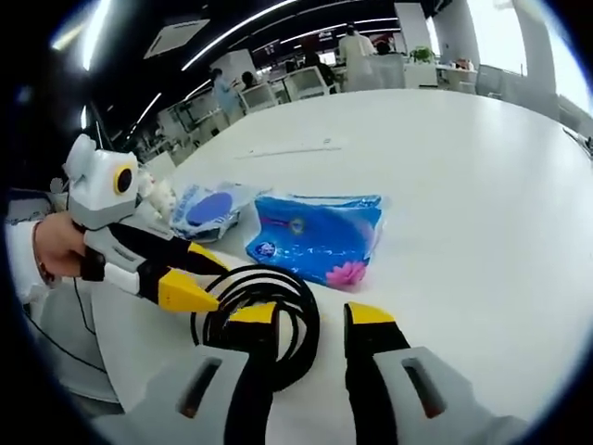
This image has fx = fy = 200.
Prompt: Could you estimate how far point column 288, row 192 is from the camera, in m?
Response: 0.279

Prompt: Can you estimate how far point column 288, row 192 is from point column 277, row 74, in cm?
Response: 356.7

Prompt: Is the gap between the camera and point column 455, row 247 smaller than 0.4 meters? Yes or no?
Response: Yes.

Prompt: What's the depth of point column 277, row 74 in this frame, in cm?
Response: 279.1

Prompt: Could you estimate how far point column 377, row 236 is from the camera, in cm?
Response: 15.5

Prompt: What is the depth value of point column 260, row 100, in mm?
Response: 2477

